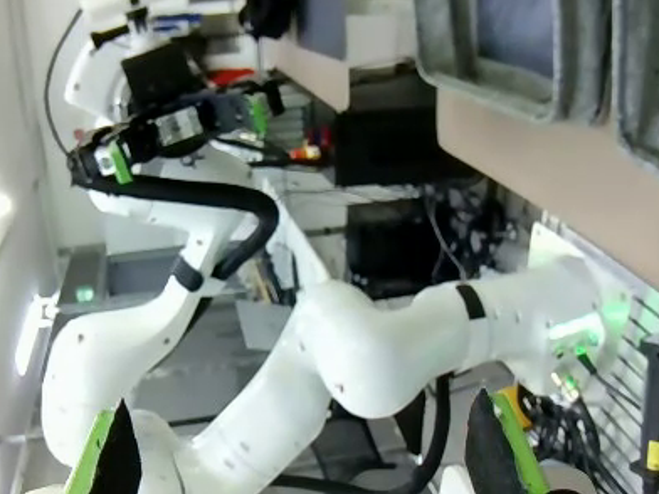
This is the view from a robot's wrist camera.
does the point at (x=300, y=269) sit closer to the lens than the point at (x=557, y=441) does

nope

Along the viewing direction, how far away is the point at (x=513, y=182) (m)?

0.73 m

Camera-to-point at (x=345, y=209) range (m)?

2.80 m

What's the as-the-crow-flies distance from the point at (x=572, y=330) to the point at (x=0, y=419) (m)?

3.61 m

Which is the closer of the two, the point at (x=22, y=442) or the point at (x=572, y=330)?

the point at (x=572, y=330)

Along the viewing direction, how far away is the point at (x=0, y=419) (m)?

3.35 m

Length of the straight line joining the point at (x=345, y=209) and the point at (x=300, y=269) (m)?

0.55 m

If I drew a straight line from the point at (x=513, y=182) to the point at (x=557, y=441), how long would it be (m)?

0.42 m

